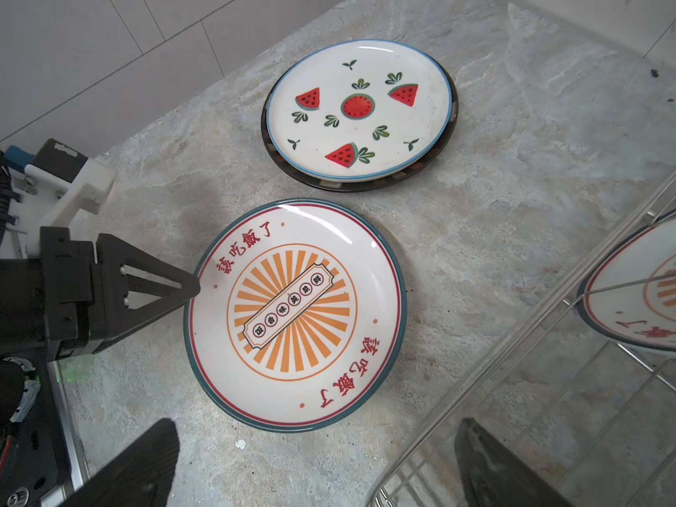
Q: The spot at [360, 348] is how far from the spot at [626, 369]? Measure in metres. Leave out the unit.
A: 0.21
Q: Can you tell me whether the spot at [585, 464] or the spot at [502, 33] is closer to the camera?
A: spot at [585, 464]
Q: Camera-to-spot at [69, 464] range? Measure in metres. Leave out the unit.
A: 0.22
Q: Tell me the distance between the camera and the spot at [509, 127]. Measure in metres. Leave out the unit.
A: 0.35
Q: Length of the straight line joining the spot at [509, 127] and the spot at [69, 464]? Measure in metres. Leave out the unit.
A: 0.55
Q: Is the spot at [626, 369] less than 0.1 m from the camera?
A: No
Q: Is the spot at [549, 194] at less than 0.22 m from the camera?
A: No
